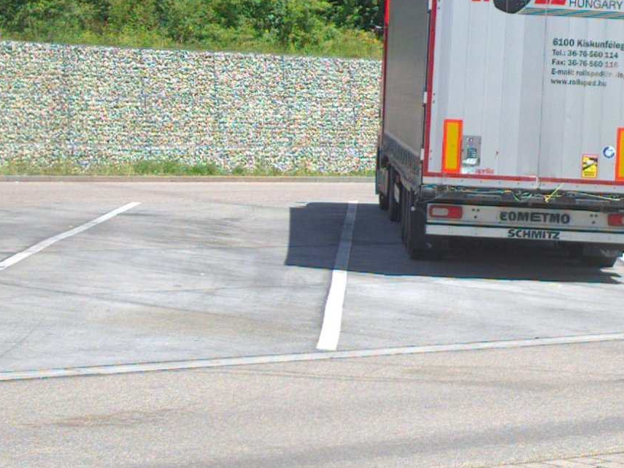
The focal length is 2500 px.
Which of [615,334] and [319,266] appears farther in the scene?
[319,266]

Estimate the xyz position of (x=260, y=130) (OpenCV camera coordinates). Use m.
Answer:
(-1.09, -2.21, 53.58)

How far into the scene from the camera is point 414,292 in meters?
24.6

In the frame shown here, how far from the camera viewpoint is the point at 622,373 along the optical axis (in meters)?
17.2

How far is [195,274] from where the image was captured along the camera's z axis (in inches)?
1006

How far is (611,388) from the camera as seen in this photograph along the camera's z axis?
16011mm

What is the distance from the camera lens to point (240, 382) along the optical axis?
1627cm

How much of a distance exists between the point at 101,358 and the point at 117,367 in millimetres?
464

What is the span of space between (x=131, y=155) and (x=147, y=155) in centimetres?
43

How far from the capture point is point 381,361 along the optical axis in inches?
720

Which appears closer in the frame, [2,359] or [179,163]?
[2,359]

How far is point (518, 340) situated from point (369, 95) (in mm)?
35930

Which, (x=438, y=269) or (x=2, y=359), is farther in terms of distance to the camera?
(x=438, y=269)

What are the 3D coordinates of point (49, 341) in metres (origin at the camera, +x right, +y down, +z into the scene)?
(-1.96, 0.79, 18.74)

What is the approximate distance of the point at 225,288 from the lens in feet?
79.2

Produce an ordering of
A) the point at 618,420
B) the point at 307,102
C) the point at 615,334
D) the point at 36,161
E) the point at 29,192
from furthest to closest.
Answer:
the point at 307,102 → the point at 36,161 → the point at 29,192 → the point at 615,334 → the point at 618,420

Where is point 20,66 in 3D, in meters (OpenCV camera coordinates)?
(-5.75, -3.28, 49.47)

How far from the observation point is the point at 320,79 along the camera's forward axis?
2165 inches

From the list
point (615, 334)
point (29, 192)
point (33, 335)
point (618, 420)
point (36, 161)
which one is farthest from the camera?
point (36, 161)

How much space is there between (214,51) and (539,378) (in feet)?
120

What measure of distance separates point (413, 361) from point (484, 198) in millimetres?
8486

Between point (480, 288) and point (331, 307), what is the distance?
3191mm

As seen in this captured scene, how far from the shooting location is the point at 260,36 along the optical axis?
2231 inches
